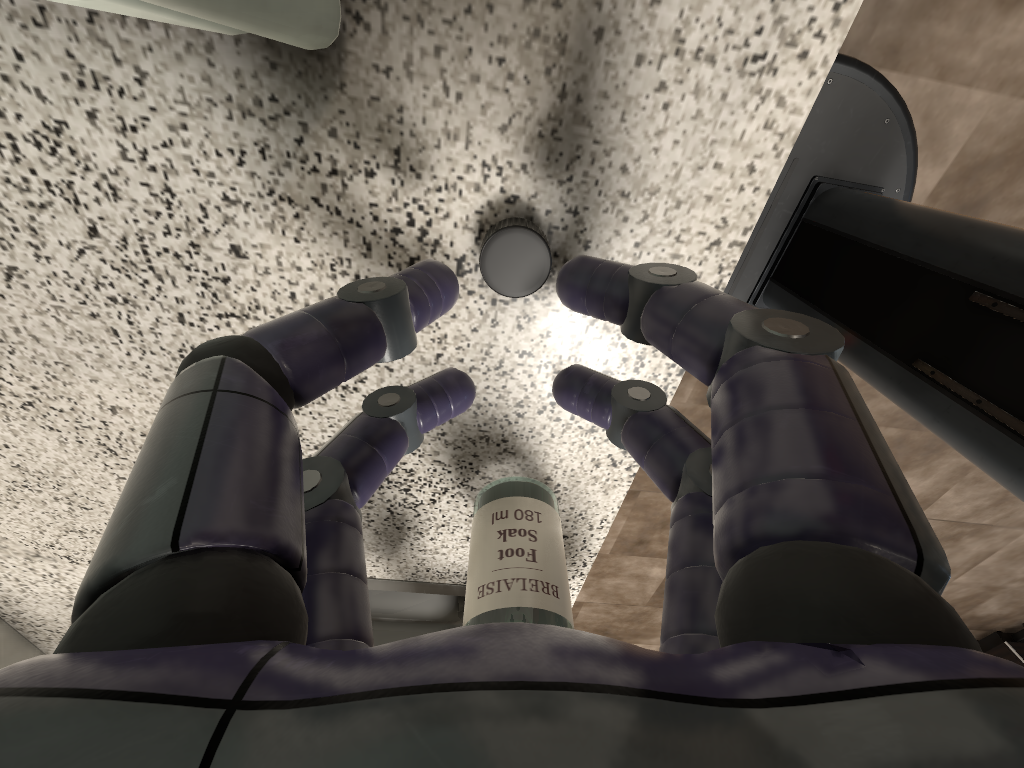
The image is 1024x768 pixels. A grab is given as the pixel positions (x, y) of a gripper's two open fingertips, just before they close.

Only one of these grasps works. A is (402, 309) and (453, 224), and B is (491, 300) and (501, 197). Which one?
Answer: B

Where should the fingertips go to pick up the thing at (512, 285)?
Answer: [[456, 257], [572, 252]]

